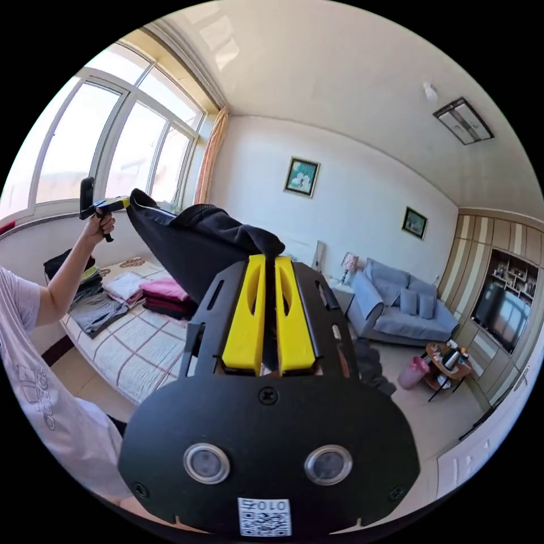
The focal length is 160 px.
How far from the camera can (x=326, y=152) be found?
2.495 m

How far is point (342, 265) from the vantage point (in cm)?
298.3

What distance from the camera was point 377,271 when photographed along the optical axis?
2.727 metres

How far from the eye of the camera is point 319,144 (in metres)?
2.452

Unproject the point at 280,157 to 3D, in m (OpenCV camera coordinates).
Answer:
(0.157, -2.358, 2.626)

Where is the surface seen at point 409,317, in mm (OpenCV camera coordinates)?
(2696, 783, 2366)

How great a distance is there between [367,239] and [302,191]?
1626mm

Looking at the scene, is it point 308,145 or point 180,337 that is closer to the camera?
point 180,337

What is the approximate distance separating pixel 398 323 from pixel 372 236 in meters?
1.788

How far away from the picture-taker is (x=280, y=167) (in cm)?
268.6

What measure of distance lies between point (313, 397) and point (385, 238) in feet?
12.356

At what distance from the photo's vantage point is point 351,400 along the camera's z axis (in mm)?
42

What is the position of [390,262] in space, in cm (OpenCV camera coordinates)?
(260.9, -31.9, 291.9)

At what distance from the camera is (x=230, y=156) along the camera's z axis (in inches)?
105.02

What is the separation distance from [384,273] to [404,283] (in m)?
0.632

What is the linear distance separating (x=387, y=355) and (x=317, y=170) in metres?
3.610

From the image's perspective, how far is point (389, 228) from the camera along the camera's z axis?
274.9 centimetres

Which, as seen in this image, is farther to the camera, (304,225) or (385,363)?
(304,225)

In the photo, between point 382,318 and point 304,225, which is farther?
point 304,225

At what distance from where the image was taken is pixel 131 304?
92.5 centimetres

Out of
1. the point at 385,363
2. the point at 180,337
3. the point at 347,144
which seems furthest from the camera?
the point at 347,144

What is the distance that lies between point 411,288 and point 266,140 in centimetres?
441.3

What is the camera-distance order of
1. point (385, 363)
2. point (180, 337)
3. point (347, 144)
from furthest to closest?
point (347, 144), point (385, 363), point (180, 337)
